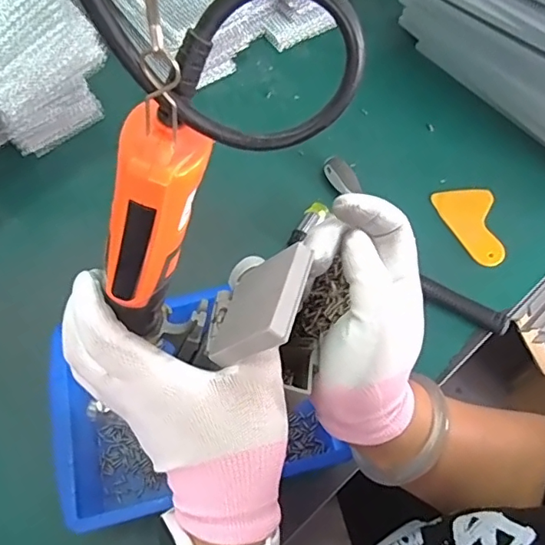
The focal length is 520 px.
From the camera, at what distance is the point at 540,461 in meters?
0.36

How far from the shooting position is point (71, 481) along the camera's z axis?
16.49 inches

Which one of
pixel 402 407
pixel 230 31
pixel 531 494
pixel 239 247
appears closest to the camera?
pixel 402 407

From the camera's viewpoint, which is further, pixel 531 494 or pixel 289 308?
pixel 531 494

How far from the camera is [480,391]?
1.22 metres

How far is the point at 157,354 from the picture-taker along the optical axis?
0.27 metres

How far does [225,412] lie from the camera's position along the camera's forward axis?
26.8cm

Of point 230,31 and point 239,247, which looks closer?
point 239,247

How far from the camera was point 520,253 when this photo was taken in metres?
0.61

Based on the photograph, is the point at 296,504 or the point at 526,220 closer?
the point at 296,504

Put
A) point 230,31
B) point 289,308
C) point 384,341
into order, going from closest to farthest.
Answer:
point 289,308 < point 384,341 < point 230,31

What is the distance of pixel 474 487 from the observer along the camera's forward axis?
1.209ft

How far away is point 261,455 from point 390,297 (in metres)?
0.11

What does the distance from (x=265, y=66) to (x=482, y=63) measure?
0.28 m

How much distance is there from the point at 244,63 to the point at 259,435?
0.58 m

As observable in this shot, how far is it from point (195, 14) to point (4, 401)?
0.52 metres

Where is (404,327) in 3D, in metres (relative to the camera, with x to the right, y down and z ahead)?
(0.074, 0.031, 0.292)

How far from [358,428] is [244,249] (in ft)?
1.03

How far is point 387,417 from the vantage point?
0.31 meters

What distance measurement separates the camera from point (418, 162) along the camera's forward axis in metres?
0.65

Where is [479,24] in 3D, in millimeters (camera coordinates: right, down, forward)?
(224, -268, 561)

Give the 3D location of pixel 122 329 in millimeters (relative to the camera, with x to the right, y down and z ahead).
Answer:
(-78, 30, 268)

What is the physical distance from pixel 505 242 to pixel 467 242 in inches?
2.66
